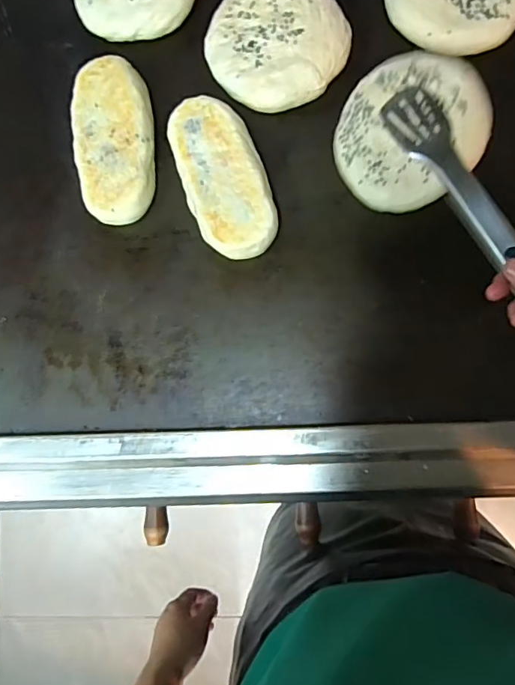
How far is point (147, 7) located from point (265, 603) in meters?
0.592

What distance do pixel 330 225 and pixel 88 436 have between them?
28.4cm

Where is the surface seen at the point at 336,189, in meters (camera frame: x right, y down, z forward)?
(0.070, -0.134, 0.433)

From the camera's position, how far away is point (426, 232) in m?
0.418

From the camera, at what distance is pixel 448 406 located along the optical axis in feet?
1.383

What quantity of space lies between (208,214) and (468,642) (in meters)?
0.344

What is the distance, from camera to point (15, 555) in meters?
1.485

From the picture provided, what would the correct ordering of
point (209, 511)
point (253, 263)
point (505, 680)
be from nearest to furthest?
point (505, 680), point (253, 263), point (209, 511)

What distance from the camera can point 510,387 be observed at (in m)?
0.411

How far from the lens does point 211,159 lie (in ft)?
1.411

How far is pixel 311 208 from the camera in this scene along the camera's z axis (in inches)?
17.24

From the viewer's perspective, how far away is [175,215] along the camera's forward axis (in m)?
0.455

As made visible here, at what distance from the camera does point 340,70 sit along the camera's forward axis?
0.434 m

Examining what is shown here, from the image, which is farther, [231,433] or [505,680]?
[231,433]

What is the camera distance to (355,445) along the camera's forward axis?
1.399 ft

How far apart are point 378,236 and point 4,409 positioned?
14.60 inches

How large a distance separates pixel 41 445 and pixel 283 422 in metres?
0.220

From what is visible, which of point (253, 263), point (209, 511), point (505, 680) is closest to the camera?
point (505, 680)

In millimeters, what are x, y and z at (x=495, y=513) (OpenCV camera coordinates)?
(610, 438, 1293)

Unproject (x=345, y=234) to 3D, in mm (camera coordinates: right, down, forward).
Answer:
(76, -94, 432)

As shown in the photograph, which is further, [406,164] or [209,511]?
[209,511]

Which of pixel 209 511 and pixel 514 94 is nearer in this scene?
pixel 514 94

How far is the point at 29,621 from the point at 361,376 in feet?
4.827
